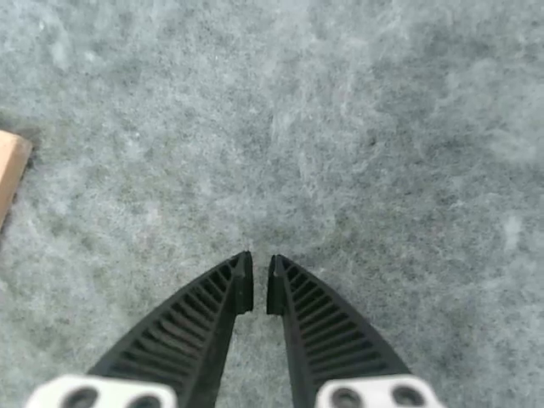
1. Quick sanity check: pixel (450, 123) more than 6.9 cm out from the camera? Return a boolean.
True
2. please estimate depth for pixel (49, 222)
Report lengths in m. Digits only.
0.143
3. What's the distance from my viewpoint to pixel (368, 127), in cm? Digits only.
14.6
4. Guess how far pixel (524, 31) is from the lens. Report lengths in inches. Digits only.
5.9
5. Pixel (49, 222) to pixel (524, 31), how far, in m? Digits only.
0.196
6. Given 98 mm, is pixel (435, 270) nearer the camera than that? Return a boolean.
False
